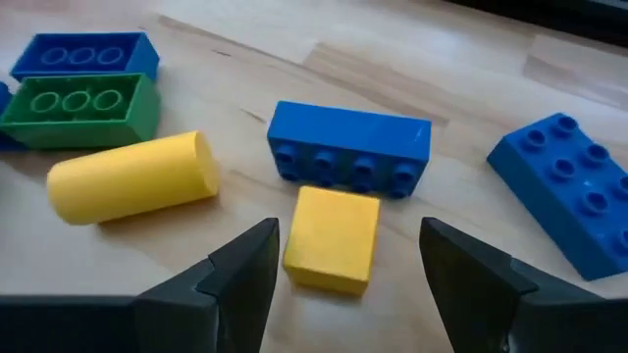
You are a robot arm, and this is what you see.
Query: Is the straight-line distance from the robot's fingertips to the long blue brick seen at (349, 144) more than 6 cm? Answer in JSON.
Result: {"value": false}
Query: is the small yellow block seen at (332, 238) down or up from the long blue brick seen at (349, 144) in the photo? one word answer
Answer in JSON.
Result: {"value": "down"}
